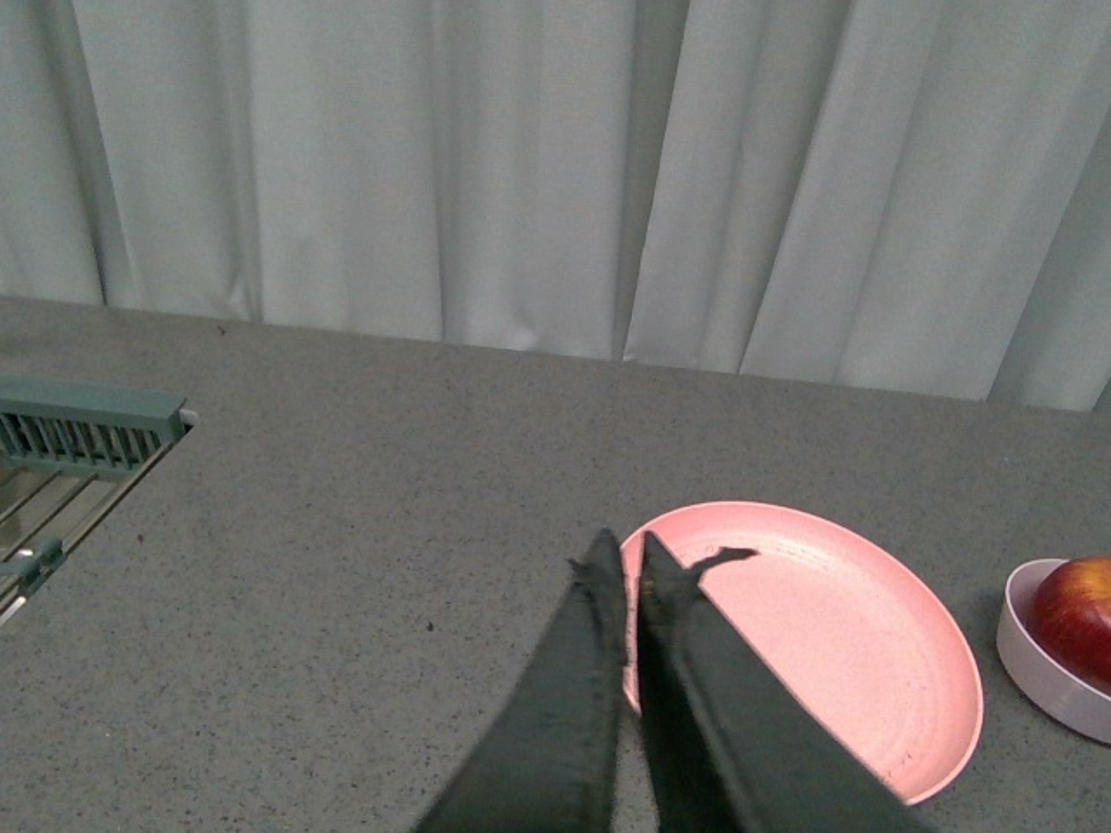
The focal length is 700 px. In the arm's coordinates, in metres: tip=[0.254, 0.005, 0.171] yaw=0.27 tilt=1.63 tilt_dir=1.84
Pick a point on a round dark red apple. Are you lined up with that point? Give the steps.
Round dark red apple: pixel (1070, 611)
Going straight down, the gripper lands at: (624, 552)
Offset right in the image ≈ 0.305 m
Offset up in the image ≈ 0.231 m (measured in the arm's xy plane; from this camera angle, the point appears below the landing spot)
Image right, in the arm's axes = (cos(yaw), sin(yaw)) = (cos(0.27), sin(0.27)) = (0.964, 0.267)
Image up, in the arm's axes = (-sin(yaw), cos(yaw)) = (-0.267, 0.964)
Move = offset right × image right + offset up × image up = 0.305 × (0.964, 0.267) + 0.231 × (-0.267, 0.964) = (0.232, 0.304) m
Goal = tip + move = (0.254, 0.005) + (0.232, 0.304) = (0.486, 0.309) m
Distance to move = √(0.232² + 0.304²) = 0.382 m
Lined up (within 0.02 m)? 0.382 ≥ 0.02, so no
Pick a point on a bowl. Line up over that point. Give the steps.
Bowl: pixel (1063, 695)
Going straight down, the gripper lands at: (624, 552)
Offset right in the image ≈ 0.295 m
Offset up in the image ≈ 0.203 m (measured in the arm's xy plane; from this camera angle, the point appears below the landing spot)
Image right, in the arm's axes = (cos(yaw), sin(yaw)) = (cos(0.27), sin(0.27)) = (0.964, 0.267)
Image up, in the arm's axes = (-sin(yaw), cos(yaw)) = (-0.267, 0.964)
Move = offset right × image right + offset up × image up = 0.295 × (0.964, 0.267) + 0.203 × (-0.267, 0.964) = (0.230, 0.274) m
Goal = tip + move = (0.254, 0.005) + (0.230, 0.274) = (0.484, 0.279) m
Distance to move = √(0.230² + 0.274²) = 0.358 m
Lined up before moving (within 0.02 m)? 0.358 ≥ 0.02, so no
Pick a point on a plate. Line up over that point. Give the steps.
Plate: pixel (851, 629)
Going straight down, the gripper lands at: (624, 552)
Offset right in the image ≈ 0.195 m
Offset up in the image ≈ 0.262 m (measured in the arm's xy plane; from this camera angle, the point appears below the landing spot)
Image right, in the arm's axes = (cos(yaw), sin(yaw)) = (cos(0.27), sin(0.27)) = (0.964, 0.267)
Image up, in the arm's axes = (-sin(yaw), cos(yaw)) = (-0.267, 0.964)
Move = offset right × image right + offset up × image up = 0.195 × (0.964, 0.267) + 0.262 × (-0.267, 0.964) = (0.118, 0.305) m
Goal = tip + move = (0.254, 0.005) + (0.118, 0.305) = (0.372, 0.310) m
Distance to move = √(0.118² + 0.305²) = 0.327 m
Lined up before moving (within 0.02 m)? 0.327 ≥ 0.02, so no
